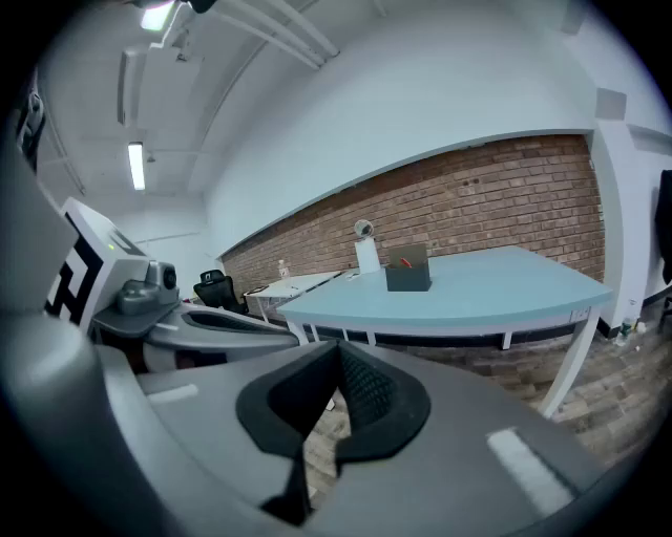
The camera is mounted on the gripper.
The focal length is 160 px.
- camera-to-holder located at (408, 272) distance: 0.53 m
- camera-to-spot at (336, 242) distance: 1.38 m
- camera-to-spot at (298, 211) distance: 1.55 m
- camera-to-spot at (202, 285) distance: 1.59 m
